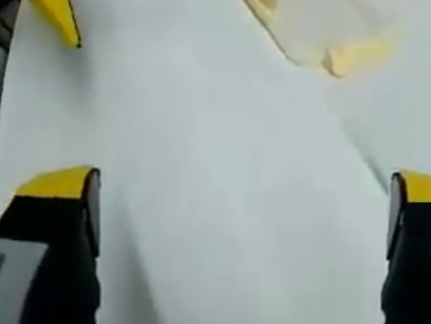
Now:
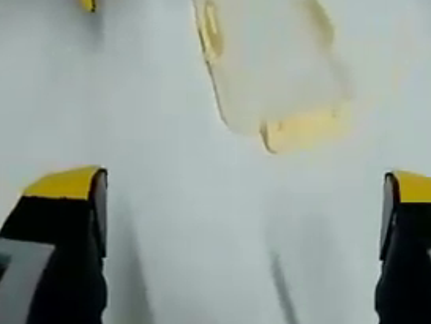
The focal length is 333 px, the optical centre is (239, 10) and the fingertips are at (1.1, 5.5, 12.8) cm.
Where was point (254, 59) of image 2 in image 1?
[300, 9]
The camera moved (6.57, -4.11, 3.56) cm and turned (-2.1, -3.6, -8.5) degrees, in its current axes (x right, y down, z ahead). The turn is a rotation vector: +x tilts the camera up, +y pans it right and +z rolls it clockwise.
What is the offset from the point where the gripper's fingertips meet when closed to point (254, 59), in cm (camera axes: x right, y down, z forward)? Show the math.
Match in image 1: (300, 9)
Lens distortion: small
With the camera's turn undone = (300, 9) rotated by (2.1, 3.6, 8.5) degrees = (322, 7)
Parallax in x = 322 - 254 = 68 px
Pixels from centre = 322 - 239 = 83 px
Depth = (focal length * move right - pixels from centre * move ahead) / parallax = (333 * 6.57 - 83 * 3.56) / 68 = (2187.81 - 295.48) / 68 = 1892.33 / 68 = 27.8 cm
Right of the camera = (x - centre x) * depth / focal length = (254 - 239) * 27.8 / 333 = 1.3 cm
Down from the camera = (y - centre y) * depth / focal length = (59 - 10) * 27.8 / 333 = 4.1 cm
From the fingertips = (right, down, depth) - fingertips = (1.3, 4.1, 27.8) - (1.1, 5.5, 12.8) = (0.2, -1.4, 15.0) cm
Between the fingers? no
